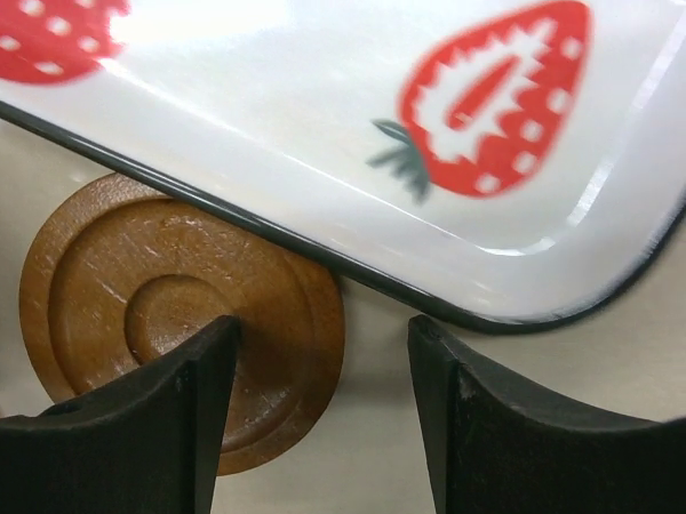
- The strawberry tray seen at (473, 155) is where the brown saucer seen at (130, 267) has to end up. Which way does it move, left or right?
- Right.
- Tell me if the brown saucer seen at (130, 267) is up or down from the strawberry tray seen at (473, 155) in this photo.
- Down.
